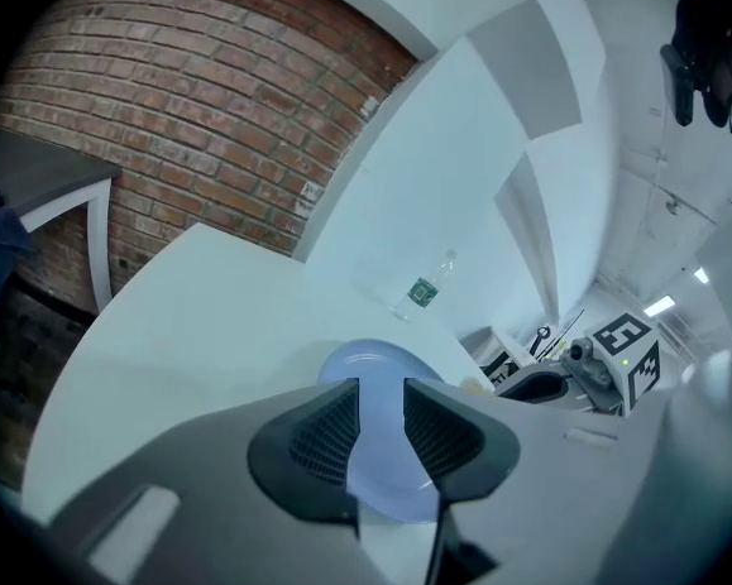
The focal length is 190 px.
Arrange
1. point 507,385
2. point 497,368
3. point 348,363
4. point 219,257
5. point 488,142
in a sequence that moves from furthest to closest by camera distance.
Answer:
1. point 497,368
2. point 488,142
3. point 219,257
4. point 348,363
5. point 507,385

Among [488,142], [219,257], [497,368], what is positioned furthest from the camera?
[497,368]

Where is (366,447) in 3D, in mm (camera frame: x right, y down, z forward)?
(-2, 171, 176)

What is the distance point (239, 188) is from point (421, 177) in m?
0.493

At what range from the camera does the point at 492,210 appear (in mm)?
776

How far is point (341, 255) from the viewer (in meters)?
0.475

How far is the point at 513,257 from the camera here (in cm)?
107.8

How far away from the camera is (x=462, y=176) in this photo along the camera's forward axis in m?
0.434

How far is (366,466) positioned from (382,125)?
582mm

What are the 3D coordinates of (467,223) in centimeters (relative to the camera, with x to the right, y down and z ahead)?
(31.7, -22.1, 53.2)

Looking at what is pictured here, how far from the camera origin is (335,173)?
49.8 cm

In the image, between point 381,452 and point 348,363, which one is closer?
point 381,452

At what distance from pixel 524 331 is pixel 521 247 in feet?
6.350

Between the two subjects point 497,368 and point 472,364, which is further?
point 497,368

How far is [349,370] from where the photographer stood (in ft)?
0.806

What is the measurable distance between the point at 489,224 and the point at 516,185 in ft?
0.791

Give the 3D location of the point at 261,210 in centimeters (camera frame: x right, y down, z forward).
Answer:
(-31.3, -24.2, 50.4)

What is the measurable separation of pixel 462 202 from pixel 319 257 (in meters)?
0.431

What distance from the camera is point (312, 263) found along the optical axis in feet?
1.514

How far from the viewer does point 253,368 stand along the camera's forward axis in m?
0.185

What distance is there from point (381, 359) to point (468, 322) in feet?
4.359

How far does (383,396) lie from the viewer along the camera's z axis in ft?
0.824
